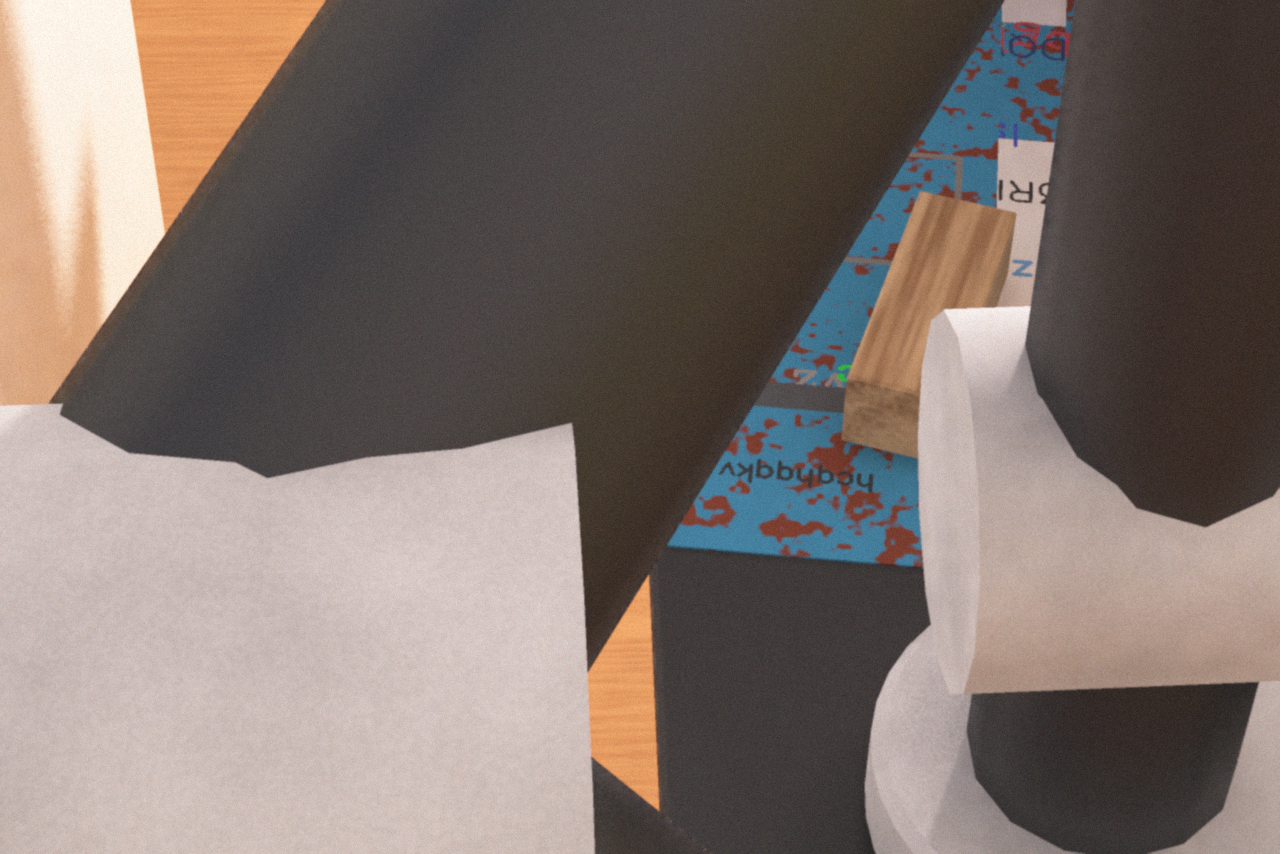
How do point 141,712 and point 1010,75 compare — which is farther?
point 1010,75

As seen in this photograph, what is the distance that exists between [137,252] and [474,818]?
133.3 centimetres

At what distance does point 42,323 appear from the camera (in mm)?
1327

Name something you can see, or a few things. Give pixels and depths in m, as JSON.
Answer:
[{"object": "block", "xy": [916, 288], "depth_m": 1.017}]

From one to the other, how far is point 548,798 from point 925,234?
71.7cm

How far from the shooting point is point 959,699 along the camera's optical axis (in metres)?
0.892

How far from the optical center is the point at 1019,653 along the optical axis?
75.8cm

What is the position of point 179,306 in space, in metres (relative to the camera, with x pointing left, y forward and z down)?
(0.060, 0.374, -0.016)

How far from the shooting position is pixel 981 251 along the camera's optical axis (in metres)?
1.031

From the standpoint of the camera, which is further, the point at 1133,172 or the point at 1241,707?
the point at 1241,707

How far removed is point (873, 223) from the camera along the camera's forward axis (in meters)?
1.089

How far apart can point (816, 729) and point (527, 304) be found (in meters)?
0.576

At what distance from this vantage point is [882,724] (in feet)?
2.908

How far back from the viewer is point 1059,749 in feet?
2.706

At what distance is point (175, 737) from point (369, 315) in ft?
0.196

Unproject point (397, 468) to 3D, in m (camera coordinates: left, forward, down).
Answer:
(0.030, 0.359, 0.005)

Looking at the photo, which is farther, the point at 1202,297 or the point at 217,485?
the point at 1202,297

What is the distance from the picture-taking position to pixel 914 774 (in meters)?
0.873
